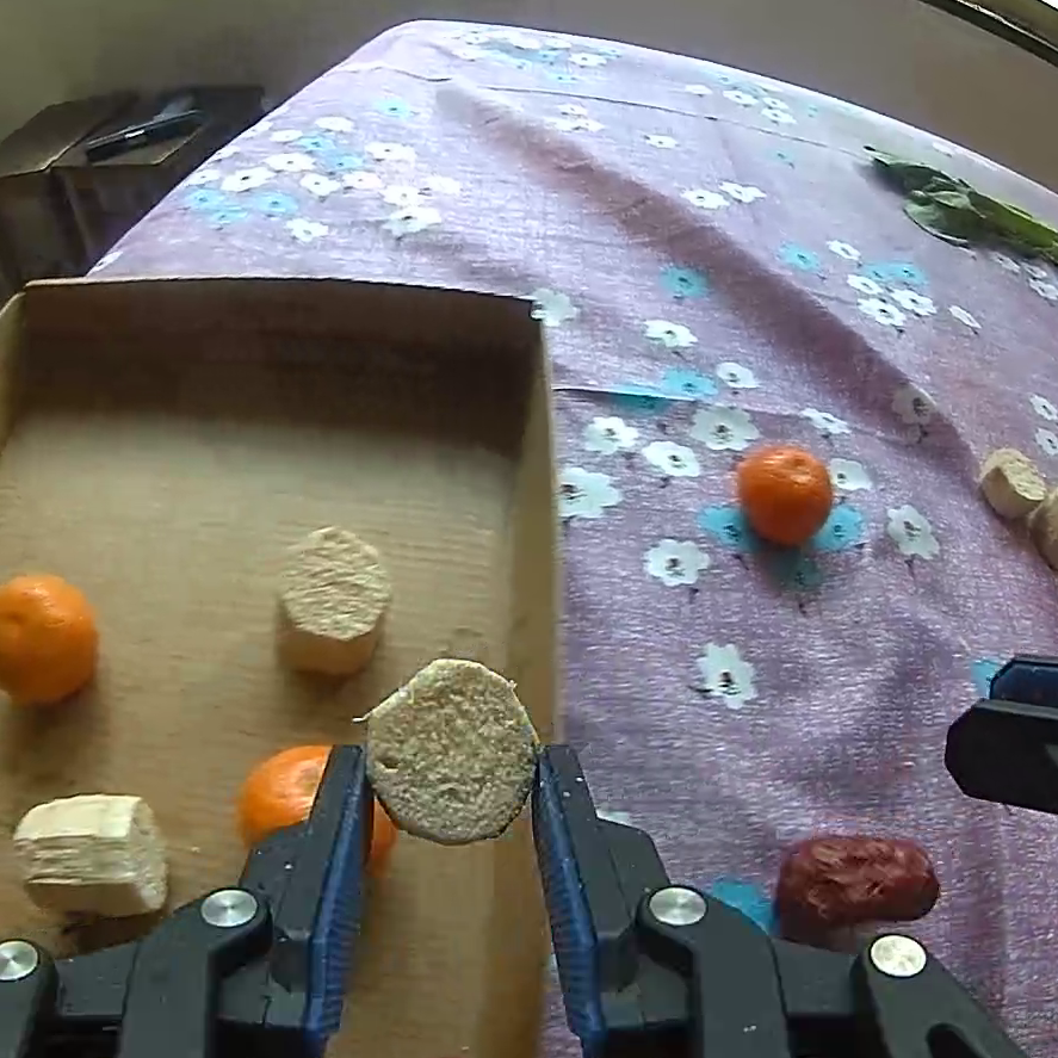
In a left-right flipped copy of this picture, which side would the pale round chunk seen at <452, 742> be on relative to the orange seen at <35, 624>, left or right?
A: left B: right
A
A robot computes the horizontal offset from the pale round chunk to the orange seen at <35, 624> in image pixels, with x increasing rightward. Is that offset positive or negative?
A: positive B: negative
B
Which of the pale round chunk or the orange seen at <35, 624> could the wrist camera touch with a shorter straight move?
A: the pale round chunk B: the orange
A
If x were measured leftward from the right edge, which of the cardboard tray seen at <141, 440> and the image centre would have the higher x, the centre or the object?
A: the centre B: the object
B
